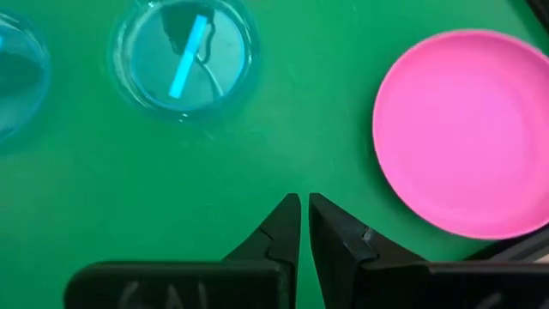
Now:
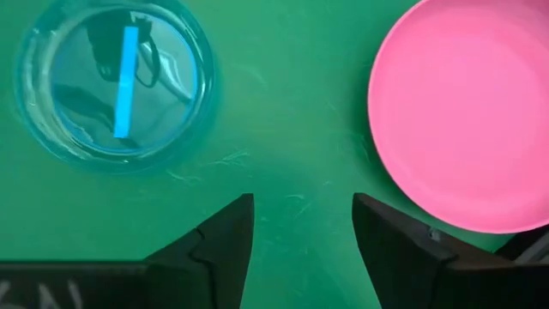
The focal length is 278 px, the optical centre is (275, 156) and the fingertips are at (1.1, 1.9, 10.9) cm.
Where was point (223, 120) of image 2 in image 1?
[256, 100]
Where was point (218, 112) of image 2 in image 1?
[253, 93]
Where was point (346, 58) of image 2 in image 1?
[365, 72]
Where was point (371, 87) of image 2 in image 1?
[379, 96]
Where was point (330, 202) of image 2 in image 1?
[329, 188]
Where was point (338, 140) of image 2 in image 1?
[346, 138]
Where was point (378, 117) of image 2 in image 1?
[381, 126]
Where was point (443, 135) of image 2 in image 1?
[436, 151]
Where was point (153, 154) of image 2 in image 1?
[194, 115]
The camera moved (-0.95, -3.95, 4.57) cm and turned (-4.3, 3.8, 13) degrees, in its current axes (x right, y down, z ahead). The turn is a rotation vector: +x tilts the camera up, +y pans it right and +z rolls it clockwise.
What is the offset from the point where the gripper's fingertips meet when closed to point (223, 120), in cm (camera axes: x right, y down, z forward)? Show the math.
Match in image 1: (256, 100)
Lens distortion: small
With the camera's turn undone = (256, 100) rotated by (4.3, -3.8, -13) degrees = (222, 86)
Shift in y = 86 − 120 = -34 px
Pixels from centre = 86 − 156 = -70 px
Depth = (focal length × move down − pixels from centre × move ahead) ÷ shift = (278 × (-3.95) − (-70) × 4.57) ÷ (-34) = (-1098.1 − (-319.9)) ÷ (-34) = -778.2 ÷ (-34) = 22.9 cm
Right of the camera = (x − centre x) × depth ÷ focal length = (223 − 275) × 22.9 ÷ 278 = -4.3 cm
Down from the camera = (y − centre y) × depth ÷ focal length = (120 − 156) × 22.9 ÷ 278 = -3.0 cm
From the fingertips = (right, down, depth) − fingertips = (-4.3, -3.0, 22.9) − (1.1, 1.9, 10.9) = (-5.4, -4.9, 12.0) cm
Between the fingers? no
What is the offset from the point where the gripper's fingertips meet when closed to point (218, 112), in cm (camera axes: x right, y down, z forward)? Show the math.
Match in image 1: (253, 93)
Lens distortion: small
With the camera's turn undone = (253, 93) rotated by (4.3, -3.8, -13) degrees = (217, 79)
Shift in y = 79 − 112 = -33 px
Pixels from centre = 79 − 156 = -77 px
Depth = (focal length × move down − pixels from centre × move ahead) ÷ shift = (278 × (-3.95) − (-77) × 4.57) ÷ (-33) = (-1098.1 − (-351.89)) ÷ (-33) = -746.21 ÷ (-33) = 22.6 cm
Right of the camera = (x − centre x) × depth ÷ focal length = (218 − 275) × 22.6 ÷ 278 = -4.6 cm
Down from the camera = (y − centre y) × depth ÷ focal length = (112 − 156) × 22.6 ÷ 278 = -3.6 cm
From the fingertips = (right, down, depth) − fingertips = (-4.6, -3.6, 22.6) − (1.1, 1.9, 10.9) = (-5.7, -5.5, 11.7) cm
Between the fingers? no
